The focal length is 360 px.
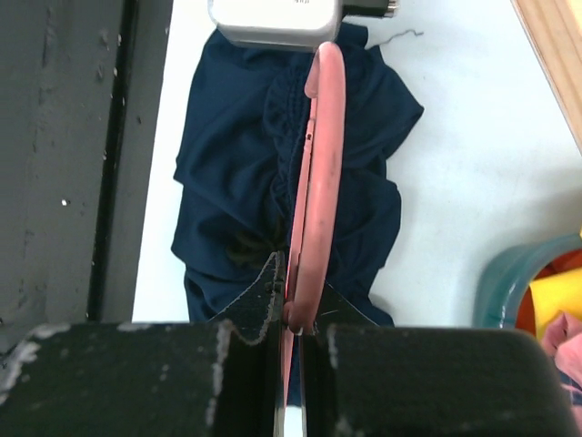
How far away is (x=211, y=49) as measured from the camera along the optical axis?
1.007 feet

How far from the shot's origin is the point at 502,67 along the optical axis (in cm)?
35.9

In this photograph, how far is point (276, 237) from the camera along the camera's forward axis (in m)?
0.31

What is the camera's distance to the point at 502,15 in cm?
35.3

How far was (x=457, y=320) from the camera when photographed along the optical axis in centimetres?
38.7

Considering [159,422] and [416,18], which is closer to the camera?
[159,422]

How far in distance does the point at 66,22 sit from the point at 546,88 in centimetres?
46.9

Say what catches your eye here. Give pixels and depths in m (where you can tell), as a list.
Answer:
- shorts (235, 182): 0.309 m
- hanger (323, 164)
- teal basket (517, 282): 0.302 m

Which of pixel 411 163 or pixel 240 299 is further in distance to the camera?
pixel 411 163

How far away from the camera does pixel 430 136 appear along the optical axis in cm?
36.0

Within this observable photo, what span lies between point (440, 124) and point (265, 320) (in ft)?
1.12

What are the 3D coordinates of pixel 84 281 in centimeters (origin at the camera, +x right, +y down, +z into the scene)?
(-20.3, 5.9, 33.9)

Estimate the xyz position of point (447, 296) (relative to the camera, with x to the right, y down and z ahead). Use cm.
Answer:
(16.5, 8.2, 38.3)

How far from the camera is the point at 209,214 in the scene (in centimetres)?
30.6

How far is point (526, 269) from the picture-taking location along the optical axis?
0.30 m

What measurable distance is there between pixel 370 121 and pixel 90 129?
0.831 feet

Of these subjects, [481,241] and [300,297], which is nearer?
[300,297]

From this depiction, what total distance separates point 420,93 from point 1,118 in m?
0.39
